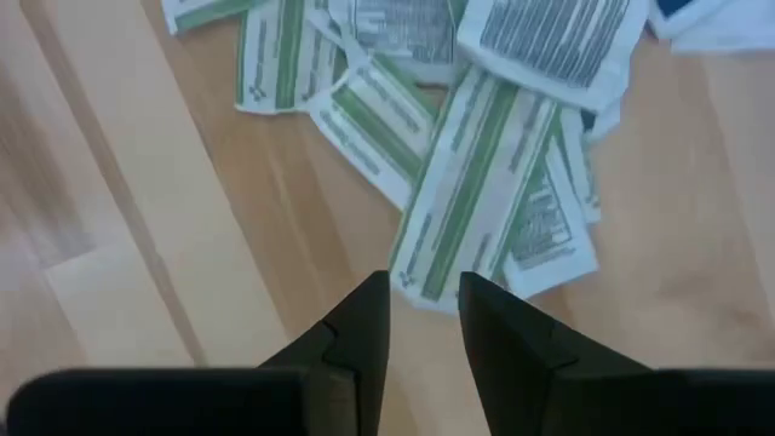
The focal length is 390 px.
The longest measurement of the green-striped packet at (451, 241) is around 8 cm.
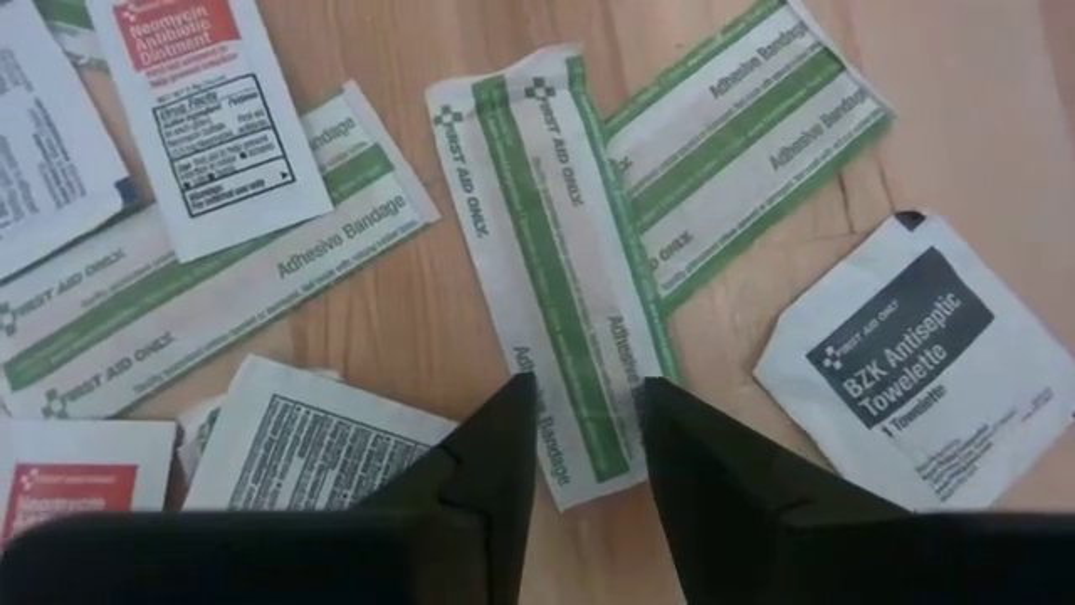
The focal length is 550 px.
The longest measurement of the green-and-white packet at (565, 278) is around 9 cm.
